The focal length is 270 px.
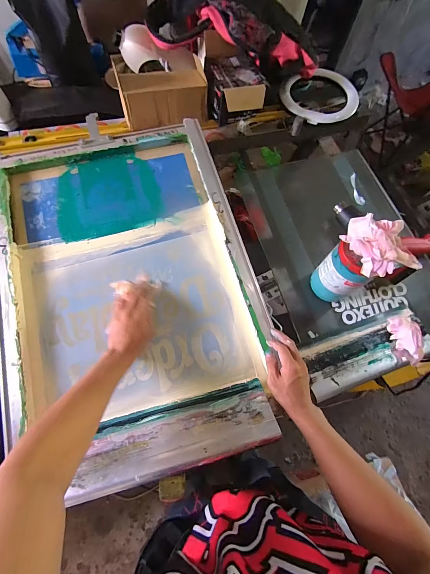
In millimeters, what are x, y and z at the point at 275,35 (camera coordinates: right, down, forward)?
(159, -656, 709)

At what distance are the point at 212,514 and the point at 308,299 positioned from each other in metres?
0.467

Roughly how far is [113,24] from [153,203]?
27.94 inches

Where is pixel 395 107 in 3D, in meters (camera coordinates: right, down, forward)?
(1.332, -1.325, 2.006)

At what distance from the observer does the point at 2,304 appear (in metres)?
0.551

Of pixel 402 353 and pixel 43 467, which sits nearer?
pixel 43 467

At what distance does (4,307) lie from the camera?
1.803ft

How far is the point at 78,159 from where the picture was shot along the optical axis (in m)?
0.688

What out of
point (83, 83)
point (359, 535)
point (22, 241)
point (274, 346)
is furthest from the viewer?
point (83, 83)

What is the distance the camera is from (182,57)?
812 millimetres

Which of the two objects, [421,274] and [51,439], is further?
[421,274]

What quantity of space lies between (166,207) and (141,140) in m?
0.199

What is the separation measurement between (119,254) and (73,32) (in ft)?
2.237

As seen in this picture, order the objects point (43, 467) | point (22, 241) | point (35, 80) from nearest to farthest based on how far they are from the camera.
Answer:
point (43, 467) → point (22, 241) → point (35, 80)

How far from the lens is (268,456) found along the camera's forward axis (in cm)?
132.2

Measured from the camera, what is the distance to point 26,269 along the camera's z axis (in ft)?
1.975

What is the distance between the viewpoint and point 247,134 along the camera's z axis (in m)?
0.815

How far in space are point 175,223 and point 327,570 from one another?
627mm

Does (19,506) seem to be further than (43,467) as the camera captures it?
No

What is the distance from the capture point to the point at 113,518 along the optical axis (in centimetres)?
118.3

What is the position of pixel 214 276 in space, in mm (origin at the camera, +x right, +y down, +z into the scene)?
(-2, -25, 622)

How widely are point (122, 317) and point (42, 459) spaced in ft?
0.879

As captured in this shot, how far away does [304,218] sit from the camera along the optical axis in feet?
5.740
